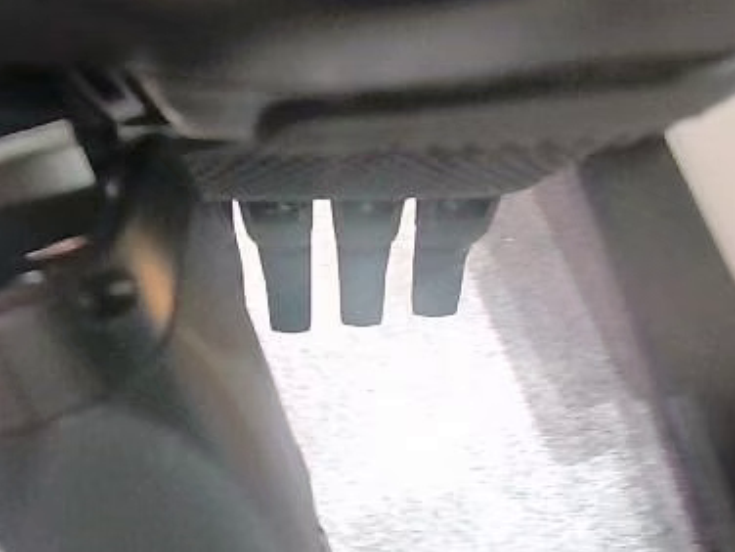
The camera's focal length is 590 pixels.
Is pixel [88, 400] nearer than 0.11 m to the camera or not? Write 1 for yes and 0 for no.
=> 1
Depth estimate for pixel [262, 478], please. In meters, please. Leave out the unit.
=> 0.060
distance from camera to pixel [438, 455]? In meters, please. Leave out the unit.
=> 0.620
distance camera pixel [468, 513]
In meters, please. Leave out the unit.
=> 0.608
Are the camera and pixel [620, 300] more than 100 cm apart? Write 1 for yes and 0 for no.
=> 0
